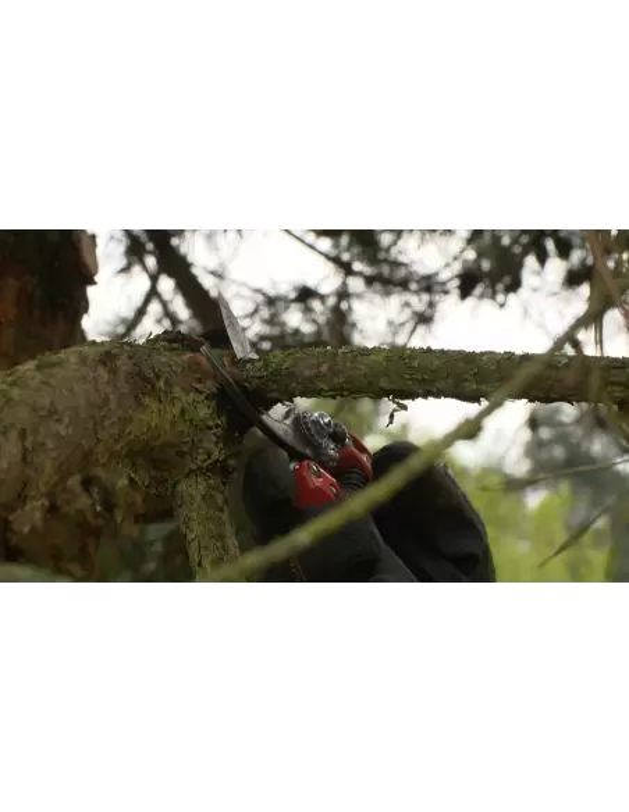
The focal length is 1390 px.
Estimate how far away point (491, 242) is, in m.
0.733
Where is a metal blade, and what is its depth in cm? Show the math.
Location: (235, 331)
Edge pixels: (219, 294), (248, 358)
Span in the image = √((248 - 219)² + (358 - 294)²) = 70 px
Physical span ≈ 3.4 cm
Depth = focal length · physical span / span in the image = 1390 · 3.4 / 70 = 67.5 cm
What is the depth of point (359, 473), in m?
0.699
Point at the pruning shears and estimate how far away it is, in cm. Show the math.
Location: (298, 430)
Edge pixels: (220, 294), (345, 488)
Span in the image = √((345 - 220)² + (488 - 294)²) = 231 px
Physical span ≈ 11.5 cm
Depth = focal length · physical span / span in the image = 1390 · 11.5 / 231 = 69.2 cm
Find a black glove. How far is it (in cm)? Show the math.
Location: (326, 552)
Edge pixels: (244, 477), (413, 580)
Span in the image = √((413 - 244)² + (580 - 477)²) = 198 px
Physical span ≈ 10.1 cm
Depth = focal length · physical span / span in the image = 1390 · 10.1 / 198 = 70.9 cm
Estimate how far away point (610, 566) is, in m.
0.702
